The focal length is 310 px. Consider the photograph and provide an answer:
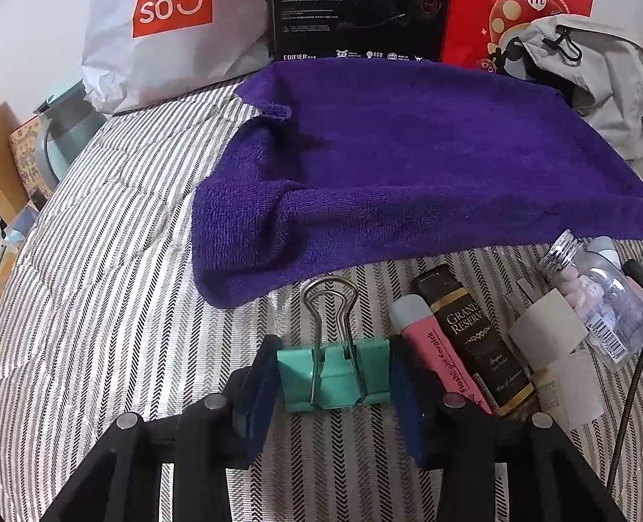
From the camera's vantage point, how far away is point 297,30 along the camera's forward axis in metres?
0.284

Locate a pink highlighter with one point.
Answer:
(438, 358)

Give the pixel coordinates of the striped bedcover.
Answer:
[116,319]

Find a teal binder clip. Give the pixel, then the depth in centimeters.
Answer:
(334, 378), 11.0 centimeters

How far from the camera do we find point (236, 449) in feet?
0.199

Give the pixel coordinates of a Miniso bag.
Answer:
[170, 7]

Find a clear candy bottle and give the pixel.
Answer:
[591,299]

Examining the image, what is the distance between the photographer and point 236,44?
10.50 inches

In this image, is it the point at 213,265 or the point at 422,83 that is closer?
the point at 213,265

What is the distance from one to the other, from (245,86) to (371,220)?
18.7 cm

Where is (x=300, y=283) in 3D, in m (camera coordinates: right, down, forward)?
(-0.010, 0.011, 0.144)

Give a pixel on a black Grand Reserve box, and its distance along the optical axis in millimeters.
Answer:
(480, 339), 114 millimeters

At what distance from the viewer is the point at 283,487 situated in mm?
90

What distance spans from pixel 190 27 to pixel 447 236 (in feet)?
0.992

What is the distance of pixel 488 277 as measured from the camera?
14.3 cm

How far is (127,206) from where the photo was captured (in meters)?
0.187

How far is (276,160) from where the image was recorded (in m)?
0.156

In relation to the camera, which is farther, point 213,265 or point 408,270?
point 408,270

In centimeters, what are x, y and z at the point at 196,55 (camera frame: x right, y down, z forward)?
(-13.4, -21.7, 24.7)

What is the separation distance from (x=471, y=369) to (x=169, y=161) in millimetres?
247

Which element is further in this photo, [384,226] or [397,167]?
[397,167]

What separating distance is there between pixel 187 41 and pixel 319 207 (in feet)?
0.873

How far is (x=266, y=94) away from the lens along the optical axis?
0.193m
